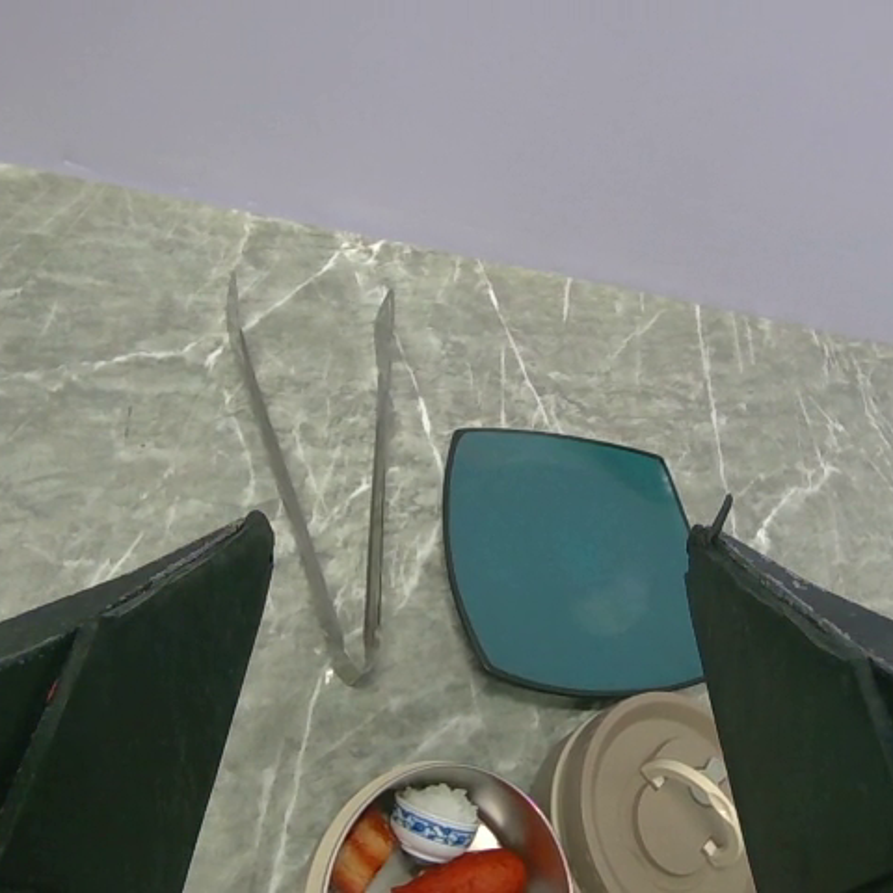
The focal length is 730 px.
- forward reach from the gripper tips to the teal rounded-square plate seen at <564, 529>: 7.4 inches
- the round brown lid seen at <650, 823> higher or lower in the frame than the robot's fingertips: lower
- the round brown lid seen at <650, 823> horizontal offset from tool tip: 2.9 inches right
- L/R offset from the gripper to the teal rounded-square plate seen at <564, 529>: 1.7 inches right
